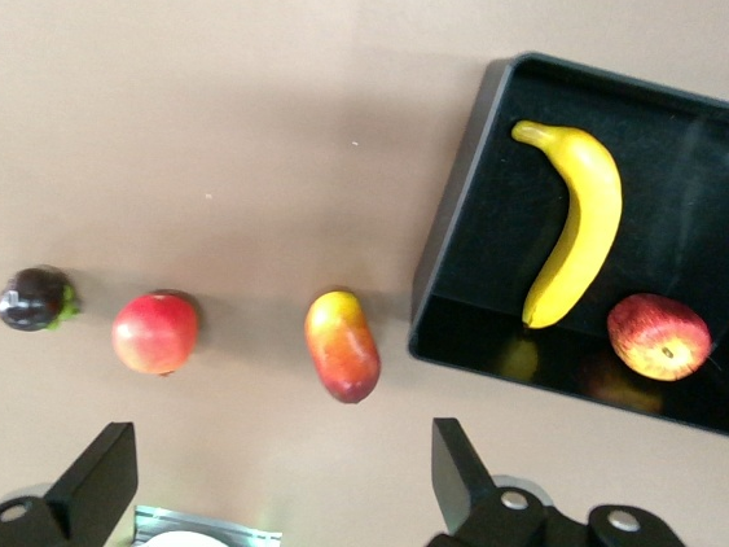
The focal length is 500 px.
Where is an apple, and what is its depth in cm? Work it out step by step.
Pixel: (658, 336)
Edge pixels: (628, 365), (686, 307)
Size in the image = sqrt((686 - 628)**2 + (365 - 307)**2) = 82 px
Real size ~ 7.0 cm
Distance = focal length * real size / size in the image = 500 * 7.0 / 82 = 42.7 cm
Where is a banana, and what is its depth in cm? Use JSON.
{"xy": [580, 158], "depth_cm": 39.2}
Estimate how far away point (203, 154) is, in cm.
45.7
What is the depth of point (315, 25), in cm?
40.4
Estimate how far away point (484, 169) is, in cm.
43.8
